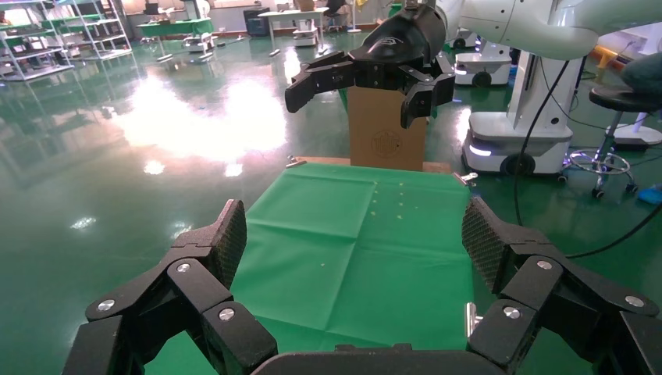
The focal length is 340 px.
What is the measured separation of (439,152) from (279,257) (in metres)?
2.10

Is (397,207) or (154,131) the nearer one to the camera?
(397,207)

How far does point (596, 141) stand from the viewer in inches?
99.59

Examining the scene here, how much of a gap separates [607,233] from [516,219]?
42.5 cm

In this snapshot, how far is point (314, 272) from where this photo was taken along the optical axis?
758 millimetres

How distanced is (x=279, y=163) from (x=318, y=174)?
59.74 inches

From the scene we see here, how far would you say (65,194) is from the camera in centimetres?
226.1

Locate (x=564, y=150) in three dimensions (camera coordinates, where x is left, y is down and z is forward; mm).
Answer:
(-1439, -255, 2082)

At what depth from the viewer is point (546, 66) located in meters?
1.92

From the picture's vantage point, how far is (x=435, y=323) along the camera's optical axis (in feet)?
2.14

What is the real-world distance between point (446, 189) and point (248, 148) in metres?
2.05

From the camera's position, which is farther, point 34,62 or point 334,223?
point 34,62

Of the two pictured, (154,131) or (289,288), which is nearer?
(289,288)

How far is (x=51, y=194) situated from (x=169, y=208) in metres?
0.89

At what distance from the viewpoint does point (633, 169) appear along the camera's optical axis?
2256 millimetres

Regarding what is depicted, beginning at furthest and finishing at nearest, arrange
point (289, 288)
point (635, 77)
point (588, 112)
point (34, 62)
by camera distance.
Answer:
point (34, 62)
point (588, 112)
point (635, 77)
point (289, 288)

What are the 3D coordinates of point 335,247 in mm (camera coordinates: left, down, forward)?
(-8, 135, 824)

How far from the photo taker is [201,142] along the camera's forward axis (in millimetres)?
2858

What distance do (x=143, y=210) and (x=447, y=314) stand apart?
6.618 feet

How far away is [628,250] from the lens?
65.57 inches

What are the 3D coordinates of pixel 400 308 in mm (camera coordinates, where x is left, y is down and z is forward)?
(-138, 235, 678)

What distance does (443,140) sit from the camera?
2.80 meters

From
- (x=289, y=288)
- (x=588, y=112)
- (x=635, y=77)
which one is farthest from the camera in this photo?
(x=588, y=112)
